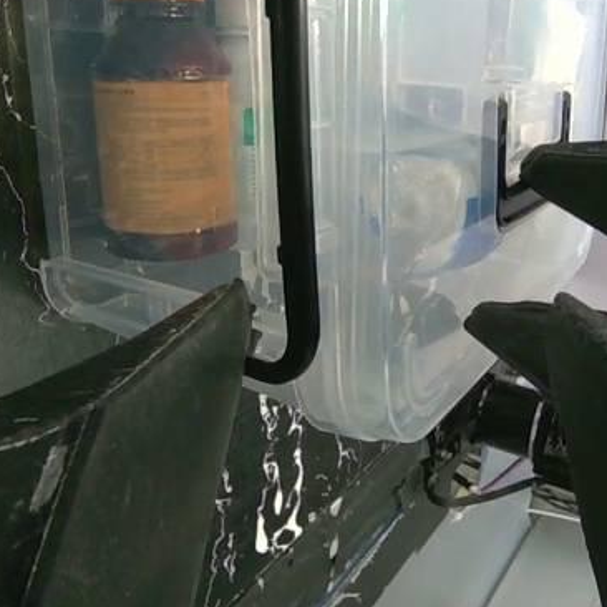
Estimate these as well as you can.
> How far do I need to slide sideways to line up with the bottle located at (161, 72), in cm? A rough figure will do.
7 left
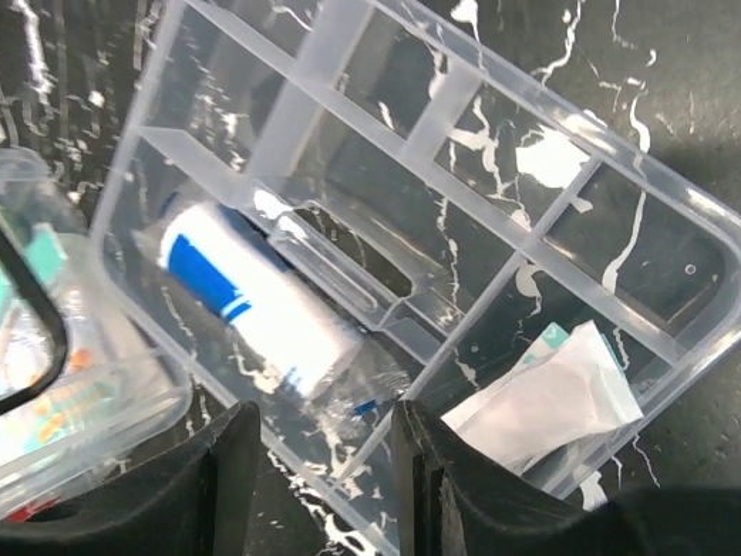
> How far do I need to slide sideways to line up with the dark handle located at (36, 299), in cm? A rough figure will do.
10 left
